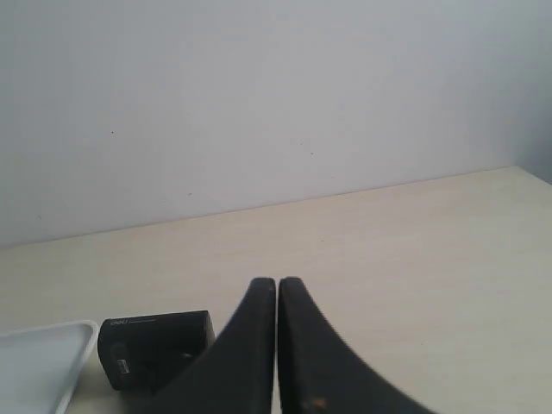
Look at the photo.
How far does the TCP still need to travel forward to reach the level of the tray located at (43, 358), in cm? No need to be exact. ~26 cm.
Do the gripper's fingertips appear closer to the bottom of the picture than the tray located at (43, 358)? No.
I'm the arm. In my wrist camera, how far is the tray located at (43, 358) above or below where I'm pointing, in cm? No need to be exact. Down by 25 cm.
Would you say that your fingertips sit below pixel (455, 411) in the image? No.
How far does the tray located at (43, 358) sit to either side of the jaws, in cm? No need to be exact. Left by 24 cm.
